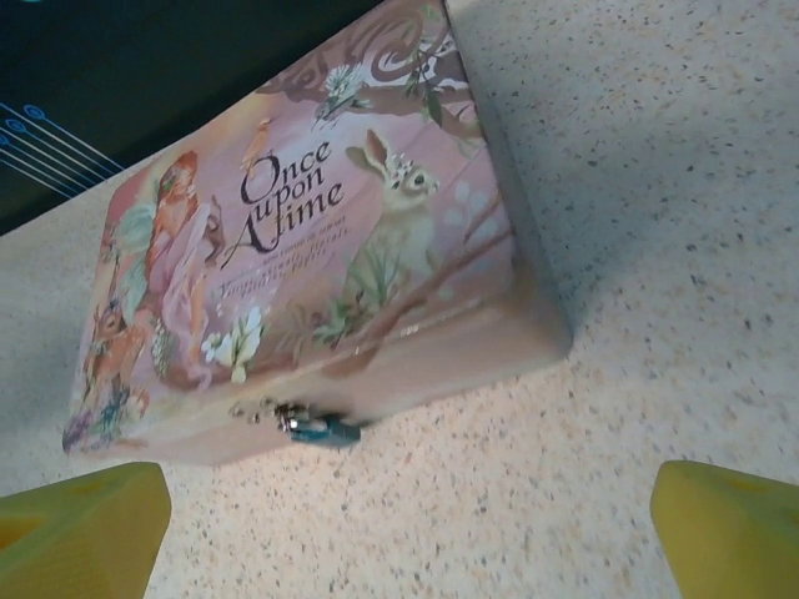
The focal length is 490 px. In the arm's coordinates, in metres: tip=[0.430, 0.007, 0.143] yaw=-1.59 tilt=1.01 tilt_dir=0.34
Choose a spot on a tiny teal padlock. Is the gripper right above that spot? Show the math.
Tiny teal padlock: at (318, 428)
Spot straight below the gripper: (568, 514)
Gap right in the image ≈ -0.096 m
Gap up in the image ≈ 0.037 m
Image right, in the arm's axes = (cos(yaw), sin(yaw)) = (cos(-1.59), sin(-1.59)) = (-0.019, -1.000)
Image up, in the arm's axes = (-sin(yaw), cos(yaw)) = (1.000, -0.019)
Move = gap right * image right + gap up * image up = -0.096 * (-0.019, -1.000) + 0.037 * (1.000, -0.019) = (0.039, 0.095) m
Goal = tip + move = (0.430, 0.007) + (0.039, 0.095) = (0.469, 0.102) m
Length of the move = sqrt(0.039^2 + 0.095^2) = 0.103 m
Lined up (within 0.02 m)? 0.103 >= 0.02, so no
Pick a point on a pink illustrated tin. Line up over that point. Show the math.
Pink illustrated tin: at (325, 250)
Spot straight below the gripper: (568, 514)
Gap right in the image ≈ -0.062 m
Gap up in the image ≈ 0.097 m
Image right, in the arm's axes = (cos(yaw), sin(yaw)) = (cos(-1.59), sin(-1.59)) = (-0.019, -1.000)
Image up, in the arm's axes = (-sin(yaw), cos(yaw)) = (1.000, -0.019)
Move = gap right * image right + gap up * image up = -0.062 * (-0.019, -1.000) + 0.097 * (1.000, -0.019) = (0.098, 0.060) m
Goal = tip + move = (0.430, 0.007) + (0.098, 0.060) = (0.528, 0.067) m
Length of the move = sqrt(0.098^2 + 0.060^2) = 0.115 m
Lined up before the move (within 0.02 m)? 0.115 >= 0.02, so no
